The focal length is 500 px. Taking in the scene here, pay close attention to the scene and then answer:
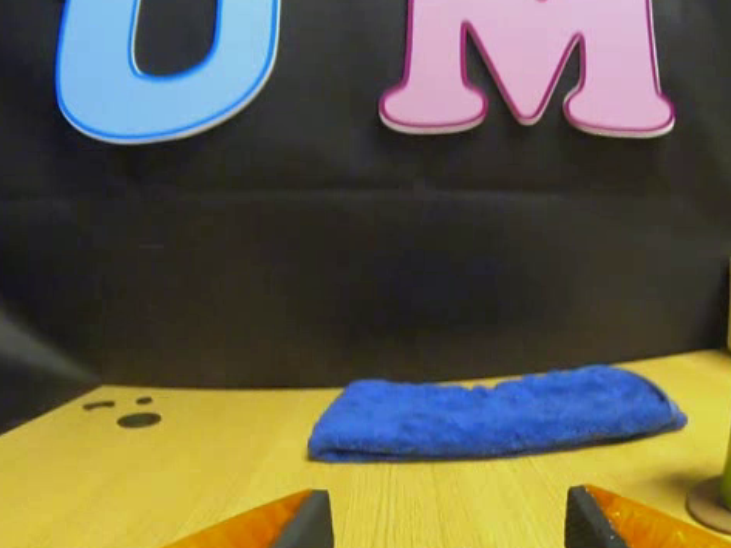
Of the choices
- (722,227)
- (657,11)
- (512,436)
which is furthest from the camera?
(722,227)

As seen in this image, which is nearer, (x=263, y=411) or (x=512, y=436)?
(x=512, y=436)

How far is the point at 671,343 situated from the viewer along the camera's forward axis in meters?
0.577

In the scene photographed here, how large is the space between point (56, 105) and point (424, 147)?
0.469 meters

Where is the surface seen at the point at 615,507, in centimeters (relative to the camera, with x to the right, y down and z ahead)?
(6.9, 7.8, 11.3)

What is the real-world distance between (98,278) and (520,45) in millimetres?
604

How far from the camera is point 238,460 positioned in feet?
1.379

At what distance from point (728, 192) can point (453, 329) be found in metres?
0.436

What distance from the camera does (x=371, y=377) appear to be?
59.6 cm

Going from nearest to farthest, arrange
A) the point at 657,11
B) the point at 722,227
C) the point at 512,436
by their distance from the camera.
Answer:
the point at 512,436
the point at 657,11
the point at 722,227

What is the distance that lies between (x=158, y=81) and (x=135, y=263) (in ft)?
0.801

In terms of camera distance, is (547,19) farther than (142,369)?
No

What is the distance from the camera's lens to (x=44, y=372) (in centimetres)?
59.6

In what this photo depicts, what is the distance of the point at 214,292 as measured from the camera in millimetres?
566

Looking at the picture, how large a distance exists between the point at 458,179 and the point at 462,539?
16.31 inches

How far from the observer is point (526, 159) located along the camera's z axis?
52.4 cm

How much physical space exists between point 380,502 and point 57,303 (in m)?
0.508

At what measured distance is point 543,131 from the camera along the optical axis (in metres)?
0.515

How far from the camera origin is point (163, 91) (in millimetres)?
492

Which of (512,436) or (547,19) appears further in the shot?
(547,19)

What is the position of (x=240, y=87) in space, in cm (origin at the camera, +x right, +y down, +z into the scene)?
(-14.6, -23.3, 49.8)

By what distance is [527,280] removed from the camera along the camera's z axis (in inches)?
21.96

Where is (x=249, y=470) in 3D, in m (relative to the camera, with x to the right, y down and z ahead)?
(-0.110, 0.197, 0.399)
